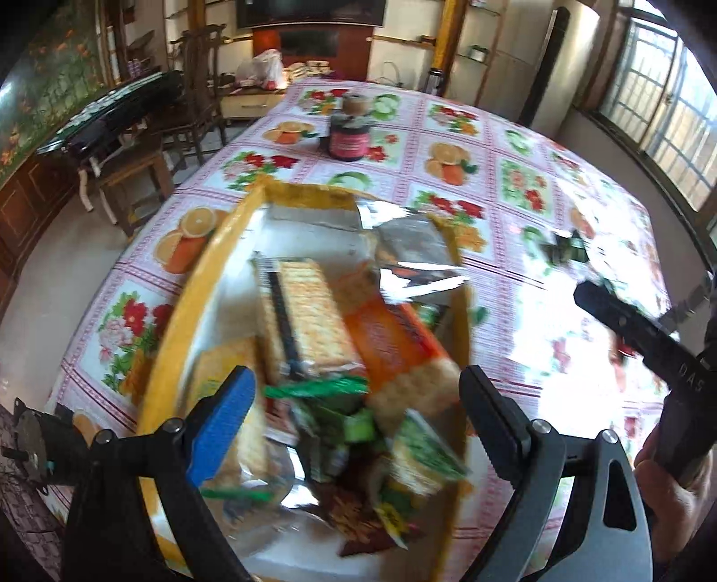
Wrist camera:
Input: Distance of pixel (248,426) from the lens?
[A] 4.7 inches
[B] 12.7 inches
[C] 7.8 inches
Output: [A] 4.7 inches
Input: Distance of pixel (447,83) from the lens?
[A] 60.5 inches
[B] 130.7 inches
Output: [A] 60.5 inches
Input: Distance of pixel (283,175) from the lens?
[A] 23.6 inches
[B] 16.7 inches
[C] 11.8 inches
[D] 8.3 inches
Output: [C] 11.8 inches
